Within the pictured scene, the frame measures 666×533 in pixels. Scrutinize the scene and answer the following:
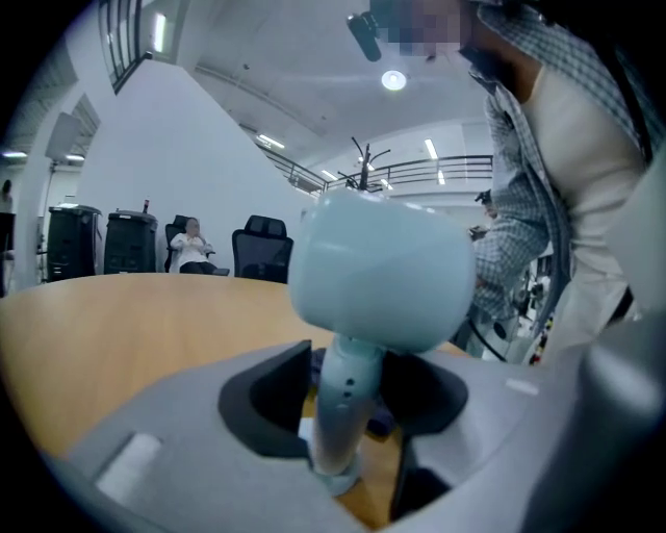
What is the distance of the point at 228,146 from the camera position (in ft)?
4.562

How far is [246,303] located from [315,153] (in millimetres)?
4541

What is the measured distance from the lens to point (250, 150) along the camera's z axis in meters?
1.592

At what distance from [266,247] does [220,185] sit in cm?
126.4

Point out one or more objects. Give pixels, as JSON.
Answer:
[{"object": "fan", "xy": [380, 276]}]

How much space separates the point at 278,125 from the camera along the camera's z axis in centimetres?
282.8

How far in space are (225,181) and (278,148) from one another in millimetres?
2969

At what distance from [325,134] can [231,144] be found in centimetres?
252.8

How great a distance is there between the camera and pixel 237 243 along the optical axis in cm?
96.2

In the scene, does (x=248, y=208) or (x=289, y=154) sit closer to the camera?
(x=248, y=208)

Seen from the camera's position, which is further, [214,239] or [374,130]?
[374,130]

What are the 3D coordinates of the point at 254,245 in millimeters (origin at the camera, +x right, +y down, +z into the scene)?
(-569, -156, 1026)

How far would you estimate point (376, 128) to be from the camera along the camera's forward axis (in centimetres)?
260.5

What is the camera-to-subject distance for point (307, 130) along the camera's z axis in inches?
117.51

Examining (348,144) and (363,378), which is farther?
(348,144)

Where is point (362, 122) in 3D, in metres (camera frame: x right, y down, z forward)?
(0.559, -2.995, 2.533)

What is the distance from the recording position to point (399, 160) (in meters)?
3.281

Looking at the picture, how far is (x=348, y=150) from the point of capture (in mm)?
3226
